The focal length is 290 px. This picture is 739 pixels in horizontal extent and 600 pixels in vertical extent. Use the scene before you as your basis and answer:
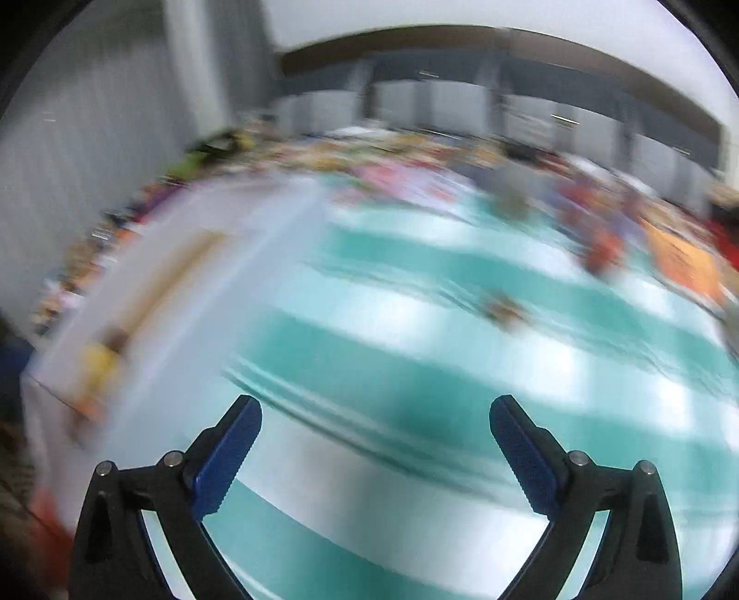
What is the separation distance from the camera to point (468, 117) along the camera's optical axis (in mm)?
898

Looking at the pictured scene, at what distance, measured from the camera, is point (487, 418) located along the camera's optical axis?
0.693ft

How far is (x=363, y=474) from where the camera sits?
0.195 metres

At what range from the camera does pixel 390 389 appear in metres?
0.241

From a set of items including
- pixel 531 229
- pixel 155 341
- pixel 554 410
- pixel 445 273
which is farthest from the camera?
pixel 531 229

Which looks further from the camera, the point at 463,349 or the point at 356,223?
the point at 356,223

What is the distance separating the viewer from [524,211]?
379 mm

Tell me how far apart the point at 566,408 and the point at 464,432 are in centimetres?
9.9

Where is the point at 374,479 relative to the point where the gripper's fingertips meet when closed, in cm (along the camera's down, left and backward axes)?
(8.6, 0.0, -6.2)

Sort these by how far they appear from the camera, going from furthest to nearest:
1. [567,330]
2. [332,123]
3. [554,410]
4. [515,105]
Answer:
[332,123] → [515,105] → [567,330] → [554,410]

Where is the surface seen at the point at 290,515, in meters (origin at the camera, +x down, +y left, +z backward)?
(0.153, 0.065, -0.175)

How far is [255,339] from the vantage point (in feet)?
0.957

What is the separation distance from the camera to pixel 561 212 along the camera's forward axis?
1.126 feet

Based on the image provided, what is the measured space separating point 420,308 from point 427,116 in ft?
3.511

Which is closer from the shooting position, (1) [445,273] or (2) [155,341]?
(2) [155,341]

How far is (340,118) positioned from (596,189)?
3.964 feet

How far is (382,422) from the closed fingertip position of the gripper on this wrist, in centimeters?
10.5

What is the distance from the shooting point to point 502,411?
99 millimetres

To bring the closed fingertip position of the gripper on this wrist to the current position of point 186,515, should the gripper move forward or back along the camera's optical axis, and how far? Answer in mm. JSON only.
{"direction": "back", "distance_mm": 87}

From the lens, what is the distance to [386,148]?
890 mm

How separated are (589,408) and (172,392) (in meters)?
0.371

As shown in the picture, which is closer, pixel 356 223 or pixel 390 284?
pixel 390 284

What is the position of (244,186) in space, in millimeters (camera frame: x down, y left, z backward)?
(-199, 197, -367)

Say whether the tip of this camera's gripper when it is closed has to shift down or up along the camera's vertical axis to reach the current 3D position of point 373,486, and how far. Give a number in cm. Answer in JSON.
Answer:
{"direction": "down", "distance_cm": 9.1}

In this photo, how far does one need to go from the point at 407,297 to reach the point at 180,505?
0.284m

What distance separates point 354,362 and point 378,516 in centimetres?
14.0

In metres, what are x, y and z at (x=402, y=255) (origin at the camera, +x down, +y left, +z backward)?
(-0.078, -0.037, -0.356)
